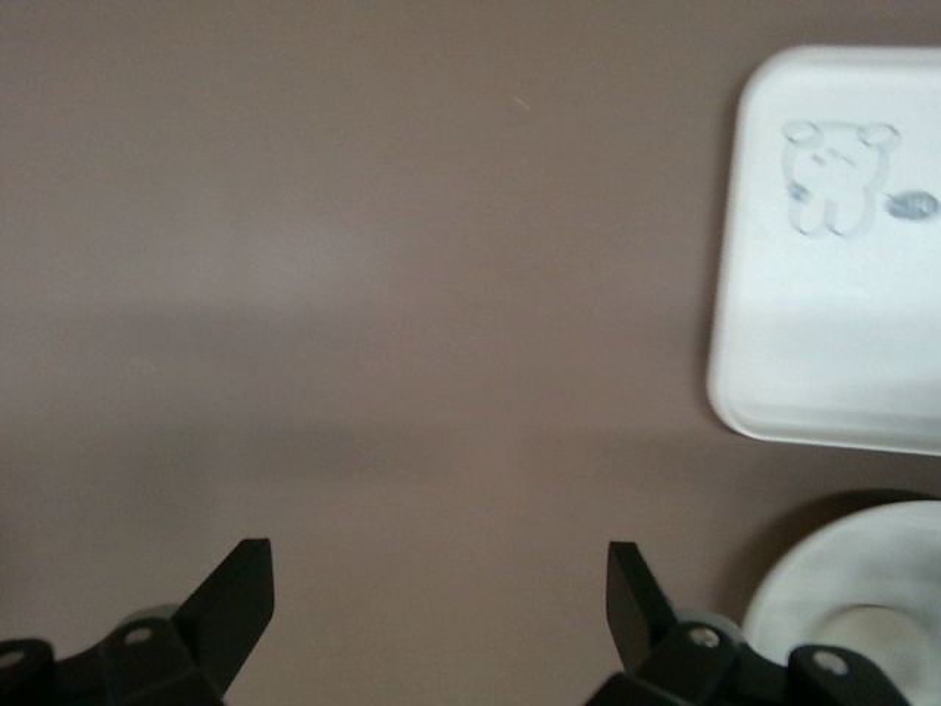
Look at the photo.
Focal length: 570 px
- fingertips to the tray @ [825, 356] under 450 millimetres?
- yep
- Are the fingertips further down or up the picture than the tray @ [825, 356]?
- down
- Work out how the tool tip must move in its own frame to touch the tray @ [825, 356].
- 214 millimetres right, 49 millimetres up, 171 millimetres forward
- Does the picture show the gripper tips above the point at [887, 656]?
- yep
